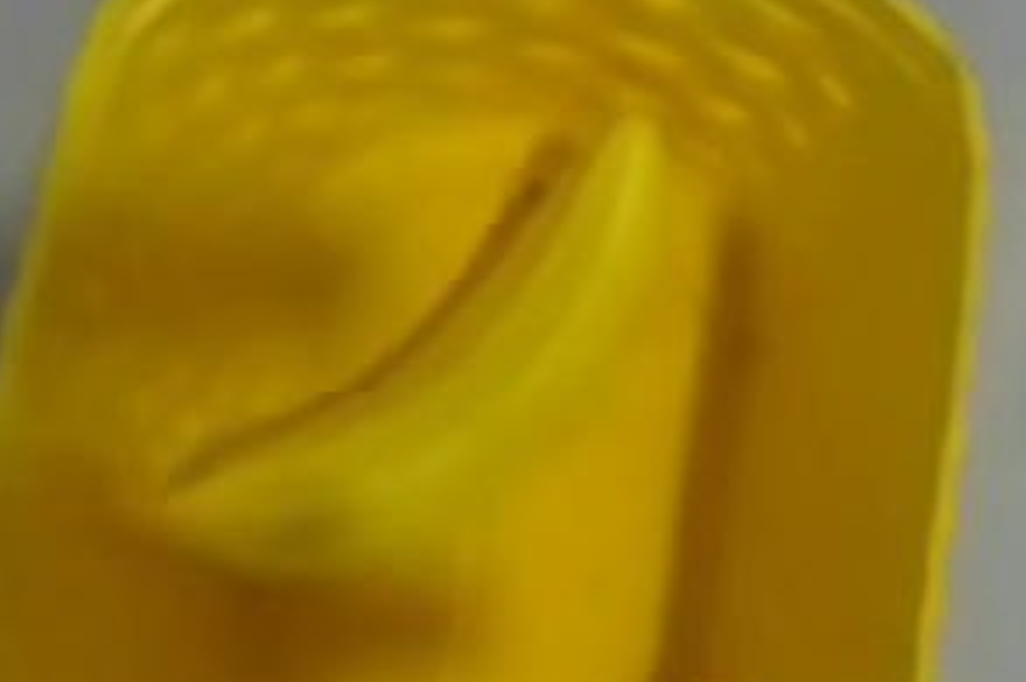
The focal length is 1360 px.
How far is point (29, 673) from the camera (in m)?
0.28
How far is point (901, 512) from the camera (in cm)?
25.4
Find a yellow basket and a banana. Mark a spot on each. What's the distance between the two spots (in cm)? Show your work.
Yellow basket: at (418, 15), depth ≈ 31.3 cm
Banana: at (330, 491), depth ≈ 35.5 cm
Gap across the image ≈ 11.7 cm
Depth gap = 35.5 − 31.3 = 4.2 cm
Total distance = √(gap across the image² + depth gap²) = √(11.7² + 4.2²) = 12.4 cm
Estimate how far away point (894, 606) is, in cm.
24.8
